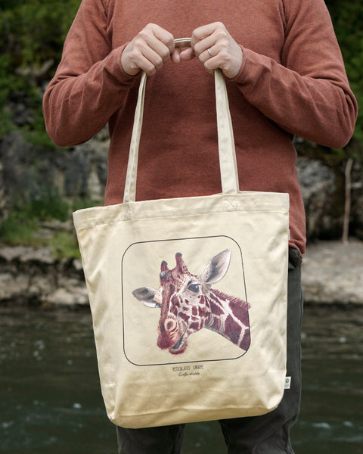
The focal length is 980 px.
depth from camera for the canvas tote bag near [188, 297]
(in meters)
It's 1.705 m away.
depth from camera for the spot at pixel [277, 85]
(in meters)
It's 1.813 m away.
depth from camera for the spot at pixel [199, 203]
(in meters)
It's 1.725 m away.
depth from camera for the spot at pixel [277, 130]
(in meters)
It's 1.924 m away.
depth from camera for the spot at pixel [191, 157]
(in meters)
It's 1.886 m away.
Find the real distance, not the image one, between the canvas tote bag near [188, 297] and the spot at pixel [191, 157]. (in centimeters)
Roughly 31.4 cm.
